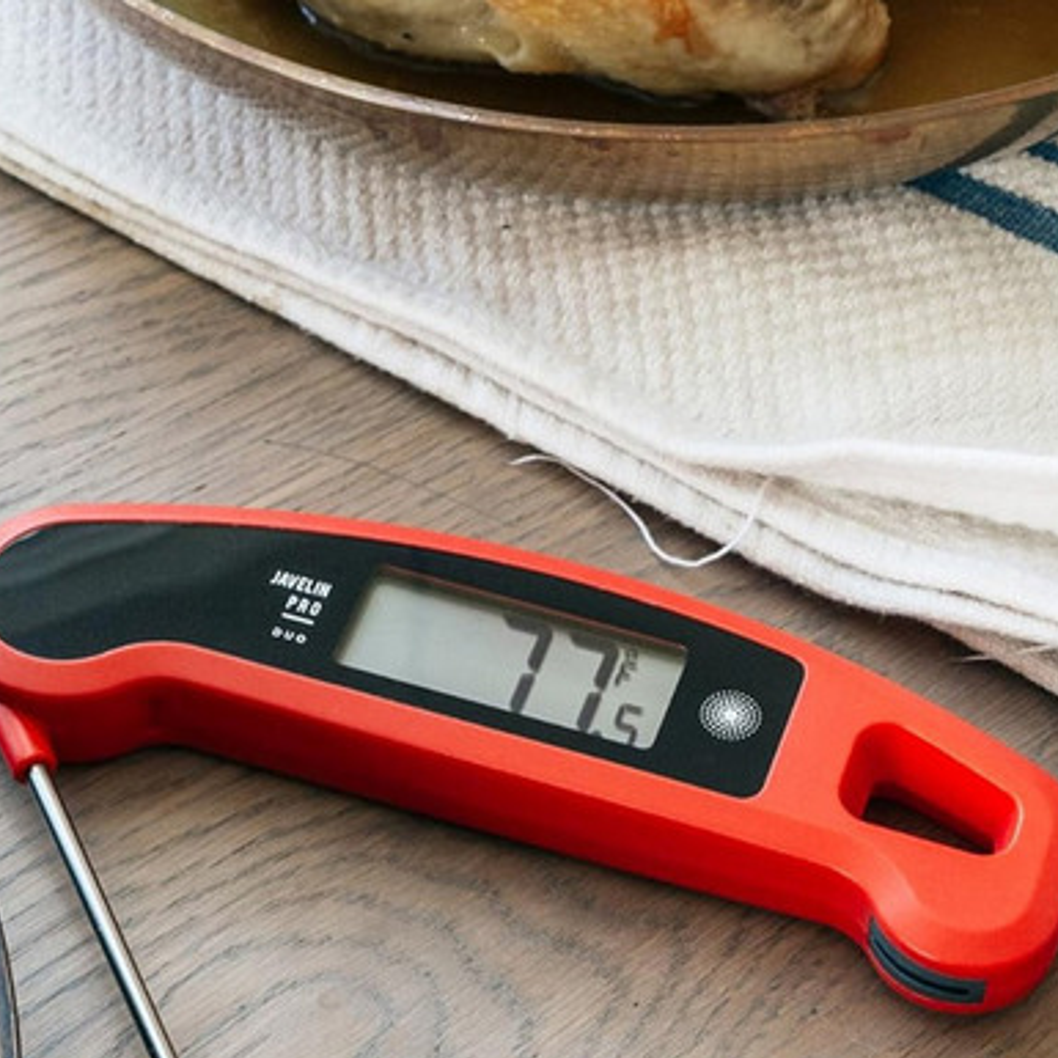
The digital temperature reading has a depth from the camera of 47.4 cm.
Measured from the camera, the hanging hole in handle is 46.5 cm away.
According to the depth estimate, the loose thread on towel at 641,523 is 51.0 cm from the camera.
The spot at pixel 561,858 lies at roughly 47.1 cm from the camera.
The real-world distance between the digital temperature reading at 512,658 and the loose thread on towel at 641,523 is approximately 4.6 cm.
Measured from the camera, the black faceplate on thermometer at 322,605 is 47.8 cm away.
